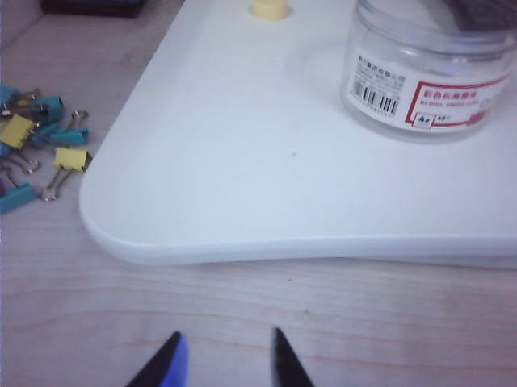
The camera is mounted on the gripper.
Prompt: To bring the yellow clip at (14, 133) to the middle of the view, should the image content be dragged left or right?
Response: right

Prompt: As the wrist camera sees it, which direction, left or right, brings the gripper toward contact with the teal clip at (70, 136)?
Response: left

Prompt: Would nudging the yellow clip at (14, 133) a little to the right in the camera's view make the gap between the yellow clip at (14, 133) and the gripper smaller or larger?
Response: smaller

